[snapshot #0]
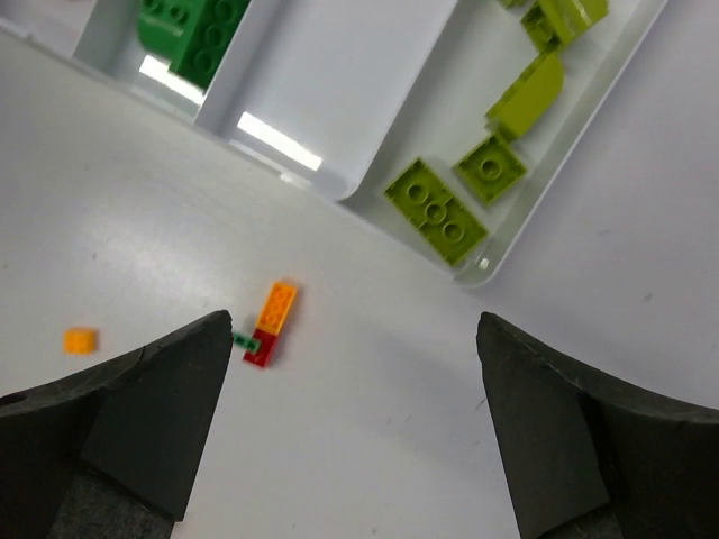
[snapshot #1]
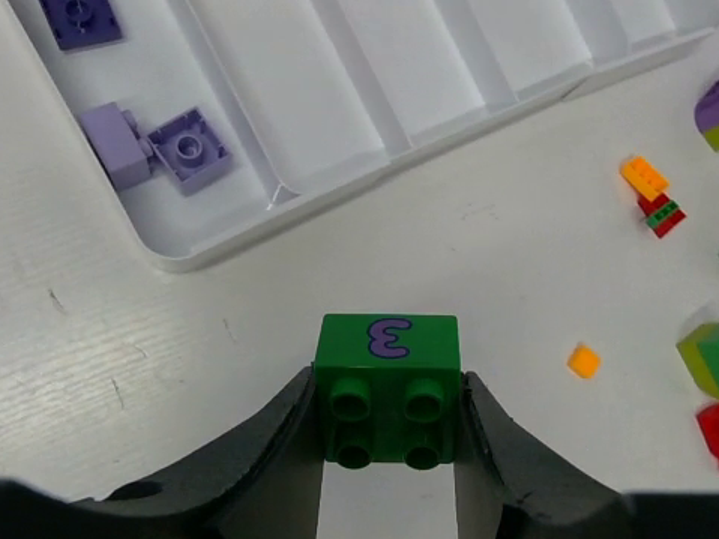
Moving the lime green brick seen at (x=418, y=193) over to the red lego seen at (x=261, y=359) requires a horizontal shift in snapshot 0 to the left.
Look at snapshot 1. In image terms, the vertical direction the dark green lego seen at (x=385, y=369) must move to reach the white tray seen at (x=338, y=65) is up.
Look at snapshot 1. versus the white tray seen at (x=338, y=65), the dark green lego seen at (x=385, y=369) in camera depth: closer
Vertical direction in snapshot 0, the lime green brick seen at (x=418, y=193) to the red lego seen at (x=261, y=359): down.
